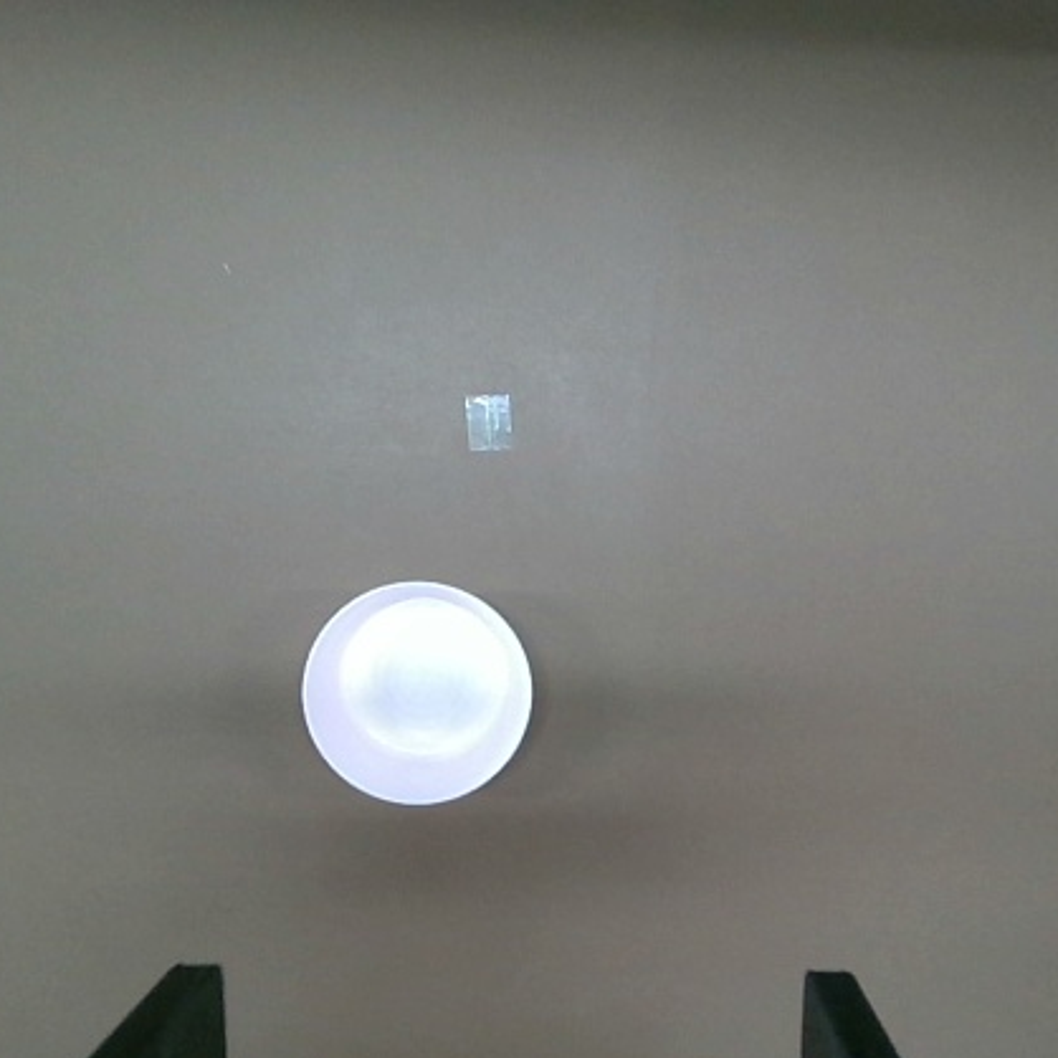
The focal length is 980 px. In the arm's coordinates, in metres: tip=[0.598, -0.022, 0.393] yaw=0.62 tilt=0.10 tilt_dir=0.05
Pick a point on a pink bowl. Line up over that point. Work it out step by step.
Pink bowl: pixel (418, 692)
Spot straight below the gripper: (504, 643)
Error right in the picture ~ -0.049 m
Error up in the picture ~ -0.034 m
Picture right, in the arm's axes = (cos(yaw), sin(yaw)) = (cos(0.62), sin(0.62)) = (0.814, 0.581)
Picture up, in the arm's axes = (-sin(yaw), cos(yaw)) = (-0.581, 0.814)
Move = error right * picture right + error up * picture up = -0.049 * (0.814, 0.581) + (-0.034) * (-0.581, 0.814) = (-0.020, -0.056) m
Goal = tip + move = (0.598, -0.022) + (-0.020, -0.056) = (0.578, -0.078) m
Distance to move = sqrt((-0.020)**2 + (-0.056)**2) = 0.059 m
Lined up to begin with (within 0.02 m)? 0.059 >= 0.02, so no
